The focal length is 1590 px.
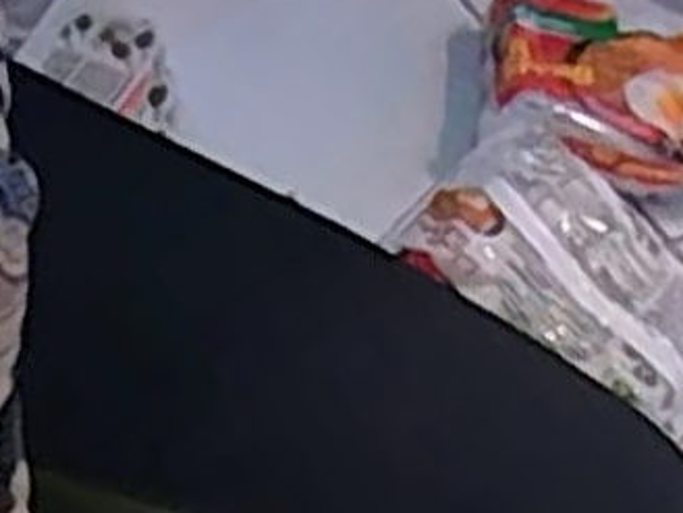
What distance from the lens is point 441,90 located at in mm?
799

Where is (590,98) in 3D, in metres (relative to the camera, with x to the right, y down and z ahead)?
(0.115, -0.073, 0.745)

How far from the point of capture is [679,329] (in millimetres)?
607

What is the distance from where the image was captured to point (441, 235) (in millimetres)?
588

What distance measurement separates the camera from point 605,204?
2.053 feet

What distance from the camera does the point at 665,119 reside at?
2.445 feet

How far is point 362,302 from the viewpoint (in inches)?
19.21

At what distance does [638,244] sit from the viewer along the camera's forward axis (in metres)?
0.622

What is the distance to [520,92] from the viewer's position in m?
0.732

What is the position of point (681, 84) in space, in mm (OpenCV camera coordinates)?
(160, -82, 760)

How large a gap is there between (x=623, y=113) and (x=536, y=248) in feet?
0.542

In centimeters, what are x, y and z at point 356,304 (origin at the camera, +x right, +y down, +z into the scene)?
(0.4, 1.4, 48.7)

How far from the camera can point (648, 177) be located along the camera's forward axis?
0.737 metres
